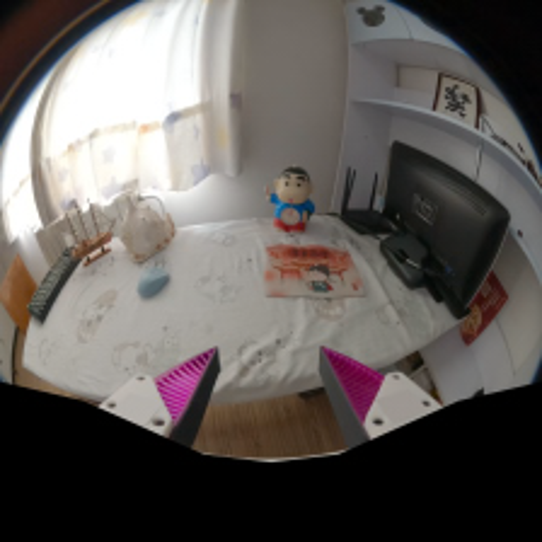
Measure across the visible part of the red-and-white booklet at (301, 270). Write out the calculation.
Actual span ~ 27.4 cm
Edges: (264, 269), (359, 273)
Span in pixels = sqrt((359 - 264)**2 + (273 - 269)**2) = 95 px
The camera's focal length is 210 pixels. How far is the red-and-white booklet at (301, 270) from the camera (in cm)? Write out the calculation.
Distance from the camera = focal length * actual span / span in pixels = 210 * 27.4 / 95 = 60.6 cm
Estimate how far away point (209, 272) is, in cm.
55.2
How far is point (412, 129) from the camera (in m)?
0.615
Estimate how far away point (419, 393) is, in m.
0.070
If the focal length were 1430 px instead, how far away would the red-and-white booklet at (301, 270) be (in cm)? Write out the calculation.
Distance from the camera = focal length * actual span / span in pixels = 1430 * 27.4 / 95 = 412.4 cm
